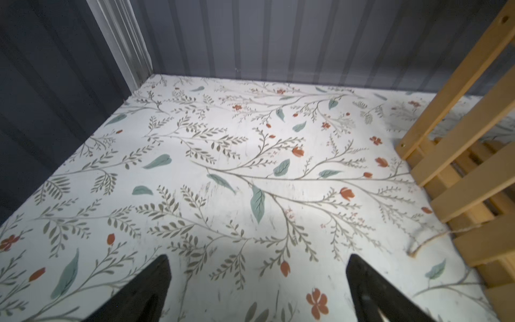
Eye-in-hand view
> How far to go forward till I'm level with the slatted wooden rack @ (471, 178)? Reply in plain English.
Estimated 6.8 cm.
> L/R offset to the slatted wooden rack @ (471, 178) from the tips? Reply in plain English.
Roughly 18.2 cm to the right.
> In the eye-in-hand camera, how far vertically is the slatted wooden rack @ (471, 178) from the gripper's approach line? Reply in plain English.
Shift 0.6 cm up to line up.
